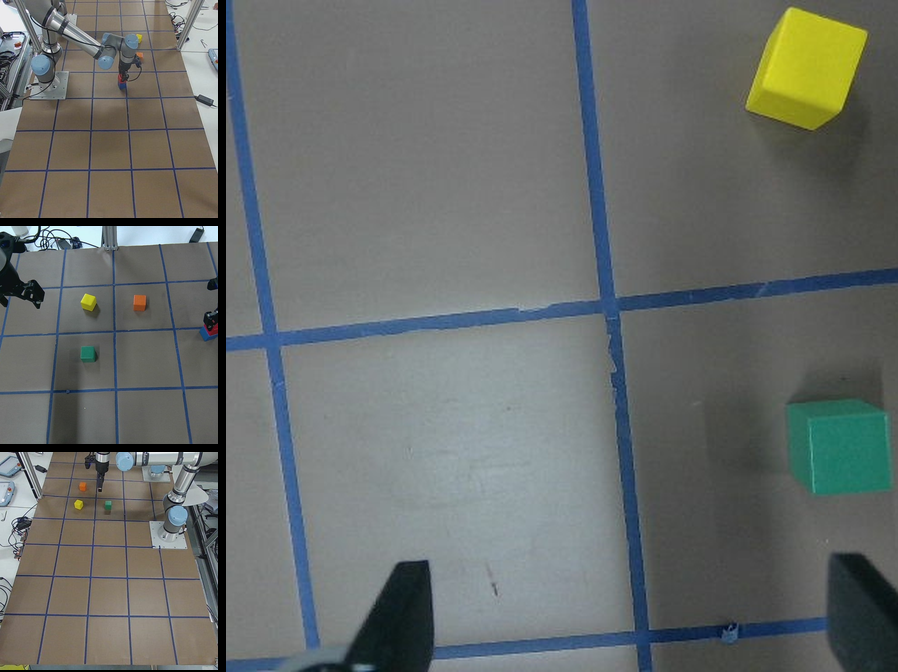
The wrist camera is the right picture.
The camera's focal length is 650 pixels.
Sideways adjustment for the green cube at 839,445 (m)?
With respect to the gripper tips, the lateral displacement of the green cube at 839,445 is 0.149 m to the right.
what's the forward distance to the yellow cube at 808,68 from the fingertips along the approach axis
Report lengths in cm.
The remaining forward travel before the fingers are even with the yellow cube at 808,68 is 24.6 cm.
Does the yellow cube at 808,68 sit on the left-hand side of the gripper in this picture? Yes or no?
No.
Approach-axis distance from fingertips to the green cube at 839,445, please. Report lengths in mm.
Counting only the direction the gripper points, the green cube at 839,445 is ahead of the jaw tips by 239 mm.
